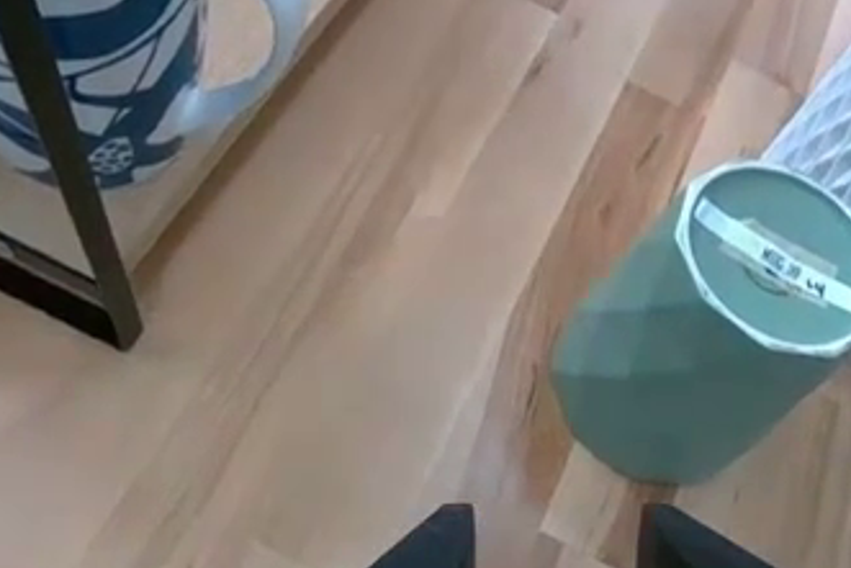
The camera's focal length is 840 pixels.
Is the green mug too wide for the jaws at an opening of 10 centimetres? Answer yes or no.
Answer: no
Keeping the camera still, which direction would the green mug have to move to be centred left-to-right in the image? Answer left or right.
Answer: left
